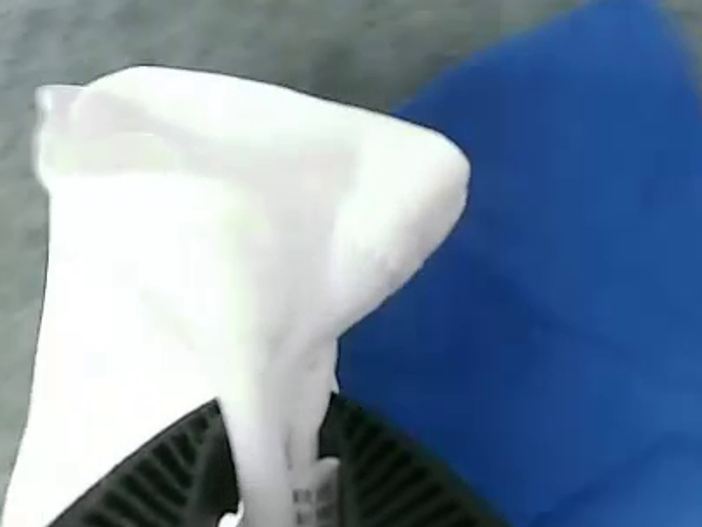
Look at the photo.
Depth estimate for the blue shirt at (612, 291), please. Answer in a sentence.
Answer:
It's about 8.3 inches away.
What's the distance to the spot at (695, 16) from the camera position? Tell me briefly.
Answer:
Roughly 9.0 inches from the viewpoint.
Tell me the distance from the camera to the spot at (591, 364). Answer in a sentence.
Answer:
It's roughly 8.3 inches from the lens.
